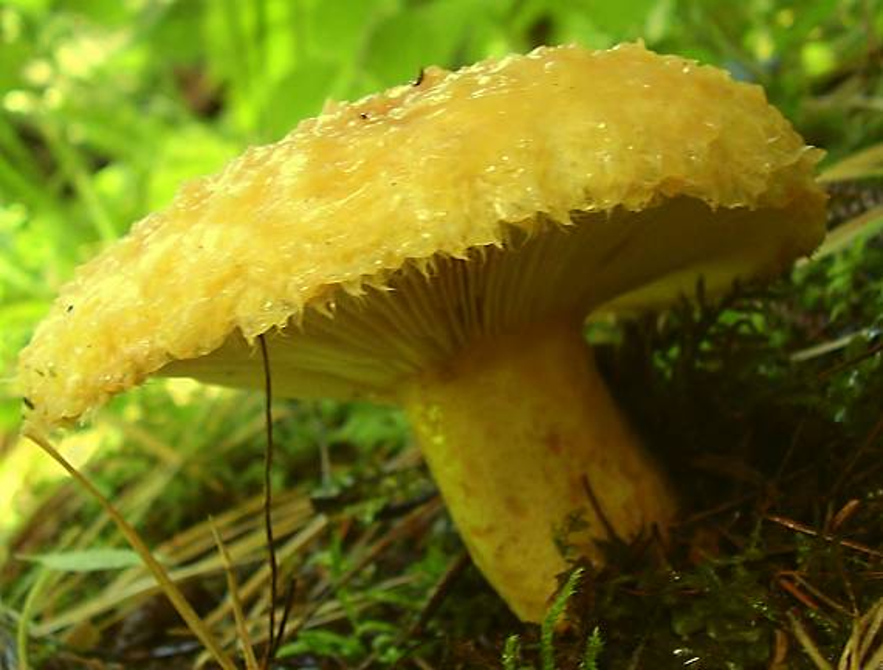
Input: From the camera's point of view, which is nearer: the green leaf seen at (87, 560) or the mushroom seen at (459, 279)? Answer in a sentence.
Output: In the comparison between the green leaf seen at (87, 560) and the mushroom seen at (459, 279), the closer to the camera is the mushroom.
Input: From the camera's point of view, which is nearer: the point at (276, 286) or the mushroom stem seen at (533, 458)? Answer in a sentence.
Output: In the comparison between the point at (276, 286) and the mushroom stem seen at (533, 458), the closer to the camera is the point at (276, 286).
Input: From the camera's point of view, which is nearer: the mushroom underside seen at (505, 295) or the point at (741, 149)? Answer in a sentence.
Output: In the comparison between the mushroom underside seen at (505, 295) and the point at (741, 149), the closer to the camera is the point at (741, 149).
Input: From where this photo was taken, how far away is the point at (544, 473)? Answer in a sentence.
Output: Along the camera's viewing axis, the point at (544, 473) is 17.3 cm out.
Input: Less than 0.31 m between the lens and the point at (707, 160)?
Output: yes
